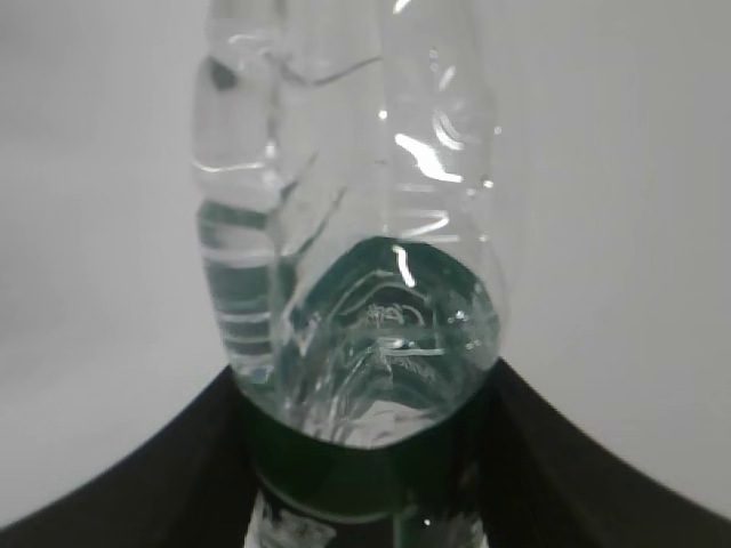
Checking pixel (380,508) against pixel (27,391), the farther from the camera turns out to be pixel (27,391).
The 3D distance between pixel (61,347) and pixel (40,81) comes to 12.3 cm.
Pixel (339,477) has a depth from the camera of 9.5 cm.
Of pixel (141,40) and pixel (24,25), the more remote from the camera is pixel (141,40).
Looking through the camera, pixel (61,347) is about 27.3 cm away.
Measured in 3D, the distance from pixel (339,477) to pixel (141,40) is 28.2 cm.
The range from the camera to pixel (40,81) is 24.8 cm.
